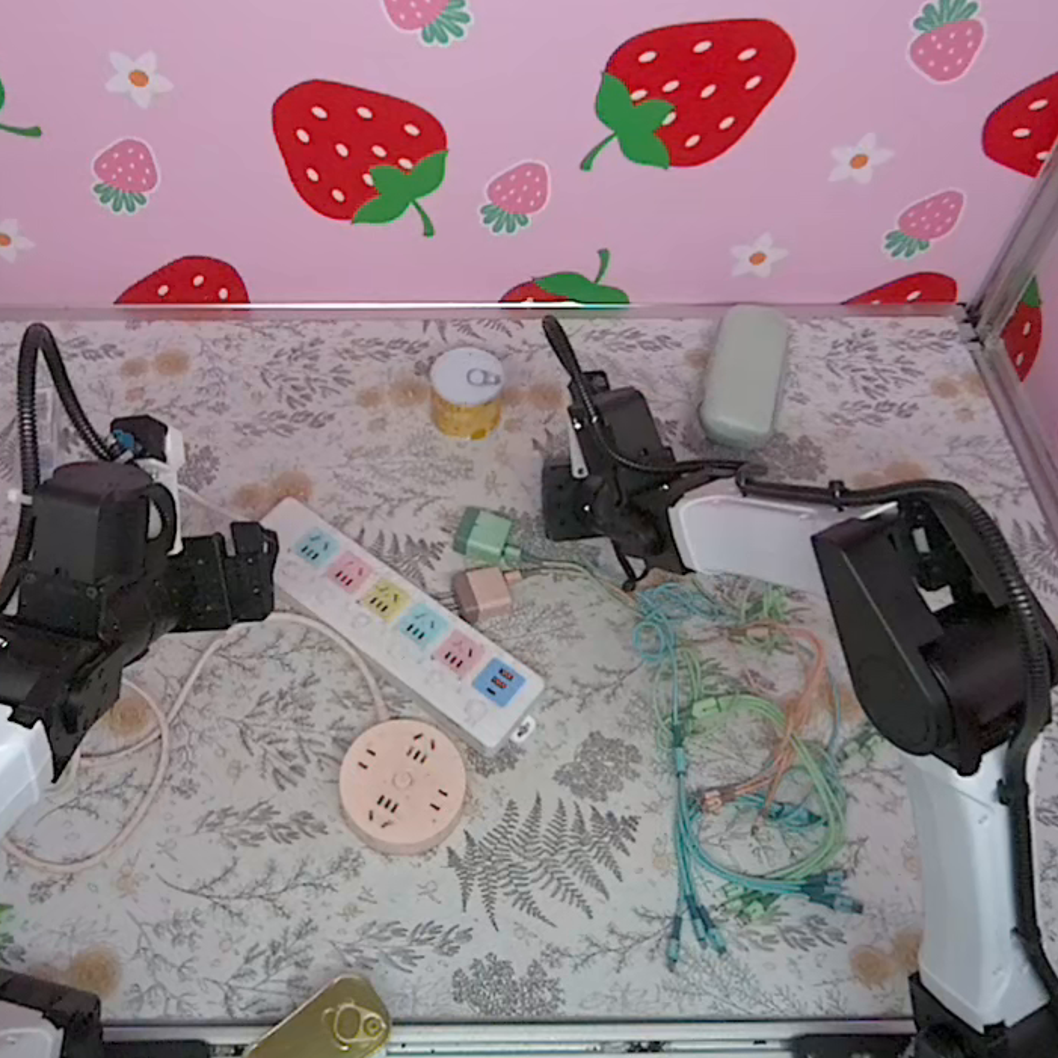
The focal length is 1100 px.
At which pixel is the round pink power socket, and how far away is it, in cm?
(403, 785), 87.3 cm
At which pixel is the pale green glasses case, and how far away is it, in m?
(746, 362), 1.162 m
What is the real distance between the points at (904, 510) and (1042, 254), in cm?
72.2
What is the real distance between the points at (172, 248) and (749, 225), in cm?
63.0
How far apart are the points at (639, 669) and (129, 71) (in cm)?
73.0
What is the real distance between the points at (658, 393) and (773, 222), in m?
0.23
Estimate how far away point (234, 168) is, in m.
1.14
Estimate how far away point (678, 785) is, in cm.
90.2
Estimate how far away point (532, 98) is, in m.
1.08
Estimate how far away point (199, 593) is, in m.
0.73
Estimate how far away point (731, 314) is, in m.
1.19
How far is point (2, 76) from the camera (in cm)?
105.3
